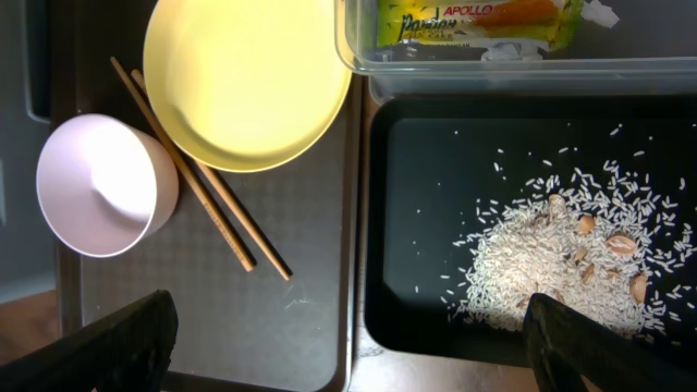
Q1. Tell me the distance between pixel 539,126 and pixel 545,71.
1: 103 mm 2: 167 mm 3: 64 mm
A1. 1

Q2. Tell me the distance between pixel 350,236 and pixel 24,131.
1: 309 mm 2: 164 mm
A2. 1

Q3. Tell me the distance between pixel 280,305 and pixel 179,99.
1: 210 mm 2: 368 mm
A3. 1

Q4. From the camera's viewpoint, is pixel 539,126 closer in than pixel 545,71?
1: No 2: Yes
A4. 1

Q5. How far off is pixel 24,131 from whoever took this picture?
1: 316 mm 2: 582 mm
A5. 1

Q6. Distance of pixel 469,190 from the lens?
1: 283 mm 2: 516 mm
A6. 1

Q7. Given 600 mm, is pixel 280,305 nearer the camera than that?
1: No 2: Yes
A7. 2

